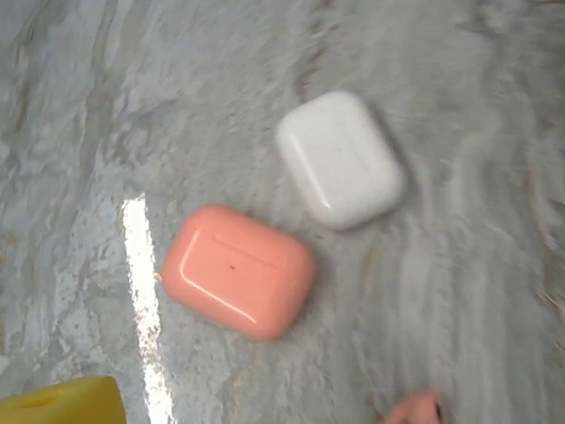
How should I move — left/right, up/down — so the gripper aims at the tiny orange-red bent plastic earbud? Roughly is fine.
Approximately 1 in to the right and 3 in down.
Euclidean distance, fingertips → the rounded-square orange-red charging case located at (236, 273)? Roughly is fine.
Around 4 in, I'd say.
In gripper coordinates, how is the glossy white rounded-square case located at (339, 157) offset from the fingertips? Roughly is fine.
The fingertips need to go 0 in to the left, 0 in up and 5 in forward.
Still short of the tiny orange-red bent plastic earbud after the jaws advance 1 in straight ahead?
Yes
